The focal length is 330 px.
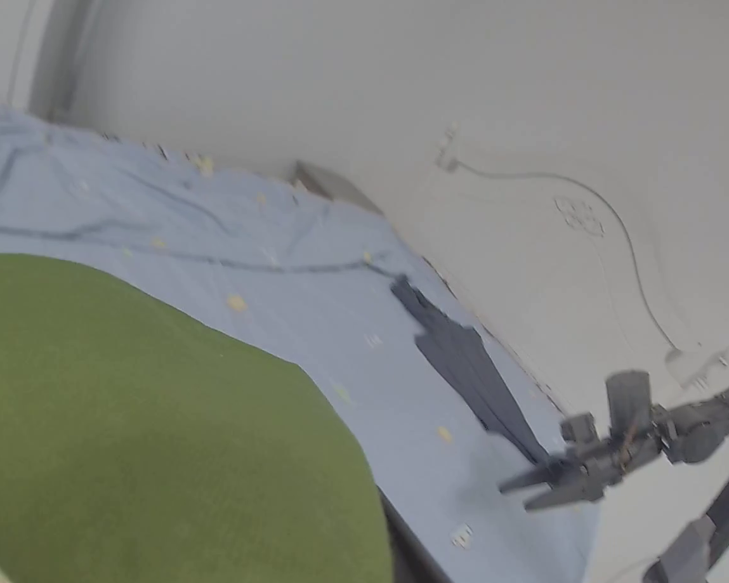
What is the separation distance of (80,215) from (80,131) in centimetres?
48.8

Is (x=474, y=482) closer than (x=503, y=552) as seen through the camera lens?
No

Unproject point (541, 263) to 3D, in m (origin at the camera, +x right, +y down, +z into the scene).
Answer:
(0.666, -0.110, 1.169)

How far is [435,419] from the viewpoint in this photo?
61.5 cm

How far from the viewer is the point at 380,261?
1.055 m

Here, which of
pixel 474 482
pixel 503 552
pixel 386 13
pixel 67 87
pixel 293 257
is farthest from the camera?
pixel 386 13

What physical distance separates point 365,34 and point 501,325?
1539mm

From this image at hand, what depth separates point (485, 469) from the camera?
0.575 metres

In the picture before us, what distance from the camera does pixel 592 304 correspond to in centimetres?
103.7

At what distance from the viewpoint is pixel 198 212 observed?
613 mm

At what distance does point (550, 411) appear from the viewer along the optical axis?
39.34 inches

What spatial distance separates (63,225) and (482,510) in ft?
2.775

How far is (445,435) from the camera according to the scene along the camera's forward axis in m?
0.589

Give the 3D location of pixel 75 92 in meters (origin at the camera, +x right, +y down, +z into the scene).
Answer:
(-1.134, -0.832, 0.909)

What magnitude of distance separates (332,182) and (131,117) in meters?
1.022

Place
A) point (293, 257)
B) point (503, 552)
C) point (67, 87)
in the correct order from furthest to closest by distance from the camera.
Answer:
point (67, 87), point (293, 257), point (503, 552)

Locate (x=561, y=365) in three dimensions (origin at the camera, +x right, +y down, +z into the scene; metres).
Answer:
(0.718, 0.258, 1.088)

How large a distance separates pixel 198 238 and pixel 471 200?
3.784 feet

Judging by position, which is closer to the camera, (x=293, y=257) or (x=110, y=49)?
(x=293, y=257)

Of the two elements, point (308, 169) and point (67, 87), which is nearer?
point (67, 87)

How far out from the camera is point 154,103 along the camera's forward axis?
115.4cm

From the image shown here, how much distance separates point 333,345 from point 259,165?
137.8 cm

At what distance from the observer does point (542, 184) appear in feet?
3.889
